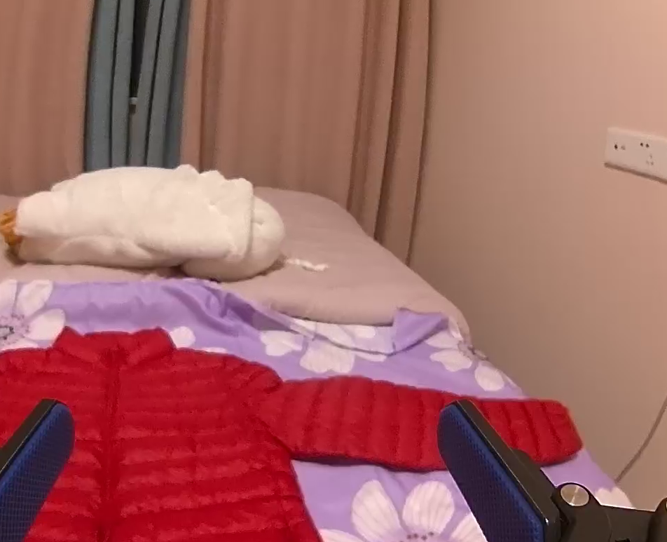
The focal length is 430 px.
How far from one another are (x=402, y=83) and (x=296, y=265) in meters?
1.005

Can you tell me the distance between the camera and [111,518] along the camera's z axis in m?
0.297

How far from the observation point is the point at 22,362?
458mm

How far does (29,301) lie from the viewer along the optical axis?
0.620 meters

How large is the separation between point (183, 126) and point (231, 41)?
0.339m

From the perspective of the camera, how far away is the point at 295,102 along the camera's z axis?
1.403m

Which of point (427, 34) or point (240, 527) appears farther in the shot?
point (427, 34)

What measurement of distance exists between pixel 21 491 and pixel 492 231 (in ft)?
4.433

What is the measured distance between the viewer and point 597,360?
883mm

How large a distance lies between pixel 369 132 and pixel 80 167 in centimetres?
104.7

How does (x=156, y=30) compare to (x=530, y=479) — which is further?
(x=156, y=30)

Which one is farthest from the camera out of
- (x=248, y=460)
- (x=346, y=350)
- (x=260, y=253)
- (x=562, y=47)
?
(x=562, y=47)

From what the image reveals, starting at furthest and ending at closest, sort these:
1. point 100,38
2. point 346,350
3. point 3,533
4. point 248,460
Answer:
point 100,38, point 346,350, point 248,460, point 3,533

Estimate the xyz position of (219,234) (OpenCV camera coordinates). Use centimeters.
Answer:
(-20.1, -6.5, 74.4)

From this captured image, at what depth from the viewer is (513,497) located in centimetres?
7.6

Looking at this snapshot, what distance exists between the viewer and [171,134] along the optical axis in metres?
1.324

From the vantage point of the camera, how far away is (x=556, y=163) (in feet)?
3.321

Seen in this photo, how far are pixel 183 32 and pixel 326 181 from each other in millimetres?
729

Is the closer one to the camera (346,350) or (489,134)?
(346,350)

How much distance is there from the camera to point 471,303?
1.378m

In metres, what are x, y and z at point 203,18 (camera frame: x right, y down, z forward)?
(-0.396, -0.842, 1.200)

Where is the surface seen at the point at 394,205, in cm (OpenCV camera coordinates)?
(24.1, -25.0, 164.5)

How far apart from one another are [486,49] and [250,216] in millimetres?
1009
